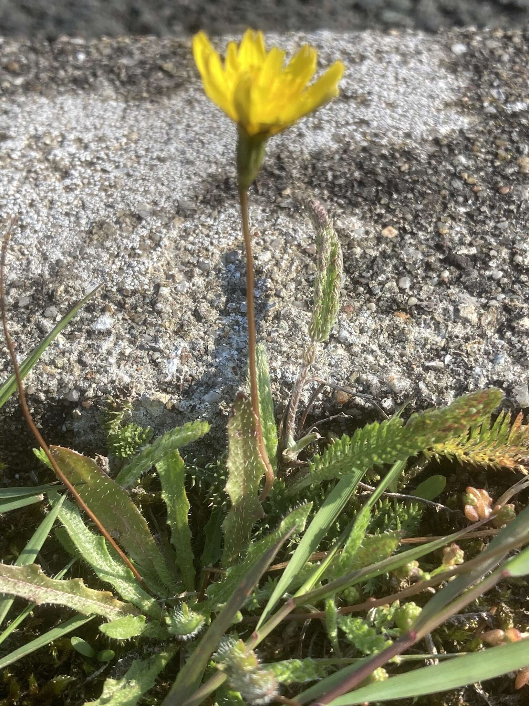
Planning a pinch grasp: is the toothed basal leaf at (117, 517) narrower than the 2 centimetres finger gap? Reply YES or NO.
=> YES
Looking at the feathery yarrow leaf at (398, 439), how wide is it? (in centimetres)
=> 0.7 centimetres
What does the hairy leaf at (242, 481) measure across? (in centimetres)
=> 0.6 centimetres
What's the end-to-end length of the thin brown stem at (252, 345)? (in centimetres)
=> 4.8 centimetres
